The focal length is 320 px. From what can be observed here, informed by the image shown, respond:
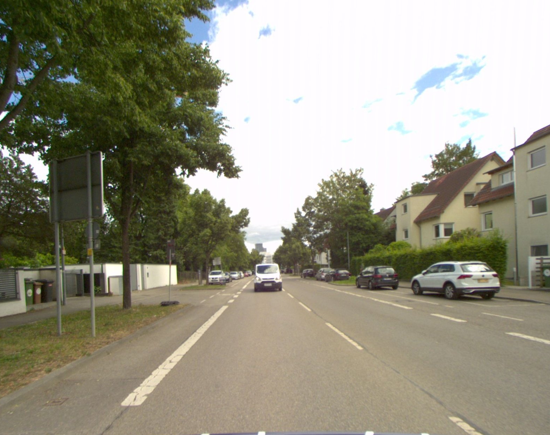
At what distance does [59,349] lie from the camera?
6.06 metres

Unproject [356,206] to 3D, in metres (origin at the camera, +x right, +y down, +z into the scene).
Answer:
(10.77, -1.20, 44.05)

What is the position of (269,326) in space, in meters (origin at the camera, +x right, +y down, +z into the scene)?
(-0.17, 3.18, 8.94)

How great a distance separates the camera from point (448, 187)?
3449 centimetres

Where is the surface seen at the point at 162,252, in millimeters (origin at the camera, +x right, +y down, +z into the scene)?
(-12298, 3908, 34148)

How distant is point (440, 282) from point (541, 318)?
5.13m

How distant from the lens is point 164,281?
104 ft

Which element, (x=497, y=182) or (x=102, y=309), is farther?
(x=497, y=182)

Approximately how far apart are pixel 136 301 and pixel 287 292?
376 inches

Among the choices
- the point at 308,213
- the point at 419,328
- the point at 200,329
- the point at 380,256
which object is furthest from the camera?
the point at 308,213

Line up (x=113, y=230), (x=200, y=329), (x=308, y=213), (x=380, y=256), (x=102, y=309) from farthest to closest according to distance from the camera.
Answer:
1. (x=308, y=213)
2. (x=113, y=230)
3. (x=380, y=256)
4. (x=102, y=309)
5. (x=200, y=329)

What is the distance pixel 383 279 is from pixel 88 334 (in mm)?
16875

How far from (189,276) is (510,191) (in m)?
33.1

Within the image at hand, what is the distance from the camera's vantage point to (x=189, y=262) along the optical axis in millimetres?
39924

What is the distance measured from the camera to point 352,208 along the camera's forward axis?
139ft

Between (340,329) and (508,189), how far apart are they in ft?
69.1

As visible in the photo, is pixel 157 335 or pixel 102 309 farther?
pixel 102 309

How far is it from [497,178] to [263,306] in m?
20.9

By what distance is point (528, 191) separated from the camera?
2044cm

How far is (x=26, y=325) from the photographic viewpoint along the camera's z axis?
9.55 meters

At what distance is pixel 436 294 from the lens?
55.3 ft

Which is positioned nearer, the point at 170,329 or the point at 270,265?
the point at 170,329

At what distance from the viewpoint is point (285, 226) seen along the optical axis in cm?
4720
